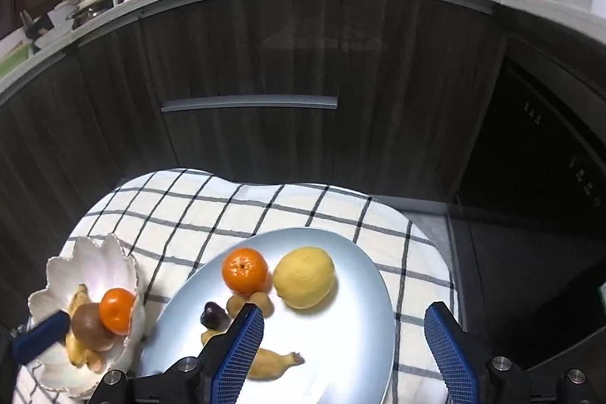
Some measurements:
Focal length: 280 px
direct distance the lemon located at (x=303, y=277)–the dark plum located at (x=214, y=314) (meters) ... 0.097
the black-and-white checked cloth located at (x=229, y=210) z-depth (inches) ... 14.3
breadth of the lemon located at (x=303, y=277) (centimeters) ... 5.9
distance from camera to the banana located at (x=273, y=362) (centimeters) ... 22.2
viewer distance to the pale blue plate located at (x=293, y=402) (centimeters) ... 21.6
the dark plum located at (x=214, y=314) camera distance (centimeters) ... 24.3
